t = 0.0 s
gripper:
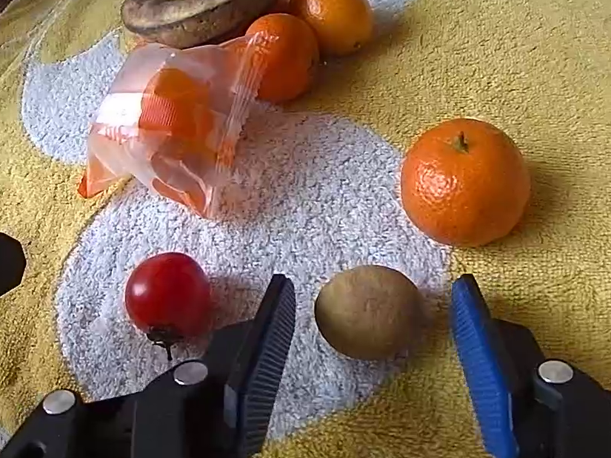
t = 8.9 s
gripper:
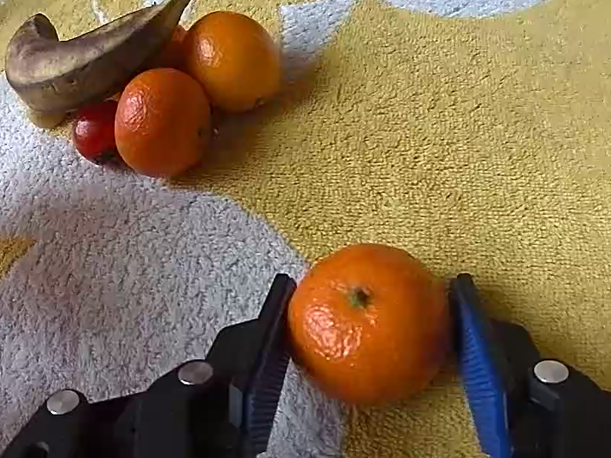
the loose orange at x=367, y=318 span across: 3.8 cm
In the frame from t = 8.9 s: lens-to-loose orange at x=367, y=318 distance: 9.4 cm
